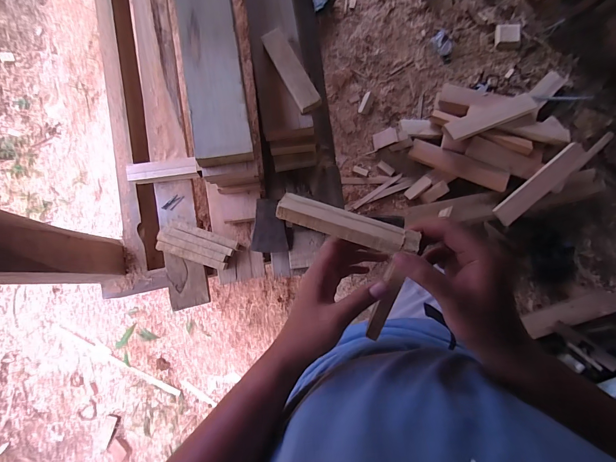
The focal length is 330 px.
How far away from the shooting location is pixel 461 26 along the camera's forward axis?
1474mm

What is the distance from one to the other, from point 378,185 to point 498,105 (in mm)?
590

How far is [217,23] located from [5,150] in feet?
6.876

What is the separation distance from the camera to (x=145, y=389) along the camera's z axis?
1.570 m

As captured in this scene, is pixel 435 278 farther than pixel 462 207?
No

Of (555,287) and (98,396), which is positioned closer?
(555,287)

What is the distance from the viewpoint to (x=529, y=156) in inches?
50.09

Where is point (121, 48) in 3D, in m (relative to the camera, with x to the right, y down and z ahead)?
(-0.418, -0.407, 0.729)

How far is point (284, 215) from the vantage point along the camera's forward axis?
1.128 ft

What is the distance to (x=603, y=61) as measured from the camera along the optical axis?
1.451 m

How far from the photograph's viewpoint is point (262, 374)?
1.179ft

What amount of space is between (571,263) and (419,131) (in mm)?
810

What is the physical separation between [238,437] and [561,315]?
1.152m

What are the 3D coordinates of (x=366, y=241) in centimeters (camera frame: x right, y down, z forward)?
(5.9, 1.0, 32.6)

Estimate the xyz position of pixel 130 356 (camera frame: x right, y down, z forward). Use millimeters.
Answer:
(-852, 604, 1567)

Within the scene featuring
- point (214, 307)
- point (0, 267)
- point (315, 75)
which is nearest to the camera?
point (0, 267)

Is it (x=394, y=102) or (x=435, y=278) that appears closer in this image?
(x=435, y=278)

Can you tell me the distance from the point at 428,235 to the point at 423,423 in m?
0.169

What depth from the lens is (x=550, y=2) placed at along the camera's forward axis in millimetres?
1431

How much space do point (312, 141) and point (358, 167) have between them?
84.4cm

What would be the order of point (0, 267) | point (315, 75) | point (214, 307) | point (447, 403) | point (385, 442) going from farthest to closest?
point (214, 307), point (315, 75), point (0, 267), point (447, 403), point (385, 442)

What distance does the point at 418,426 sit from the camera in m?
0.255

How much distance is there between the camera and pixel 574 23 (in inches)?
56.02
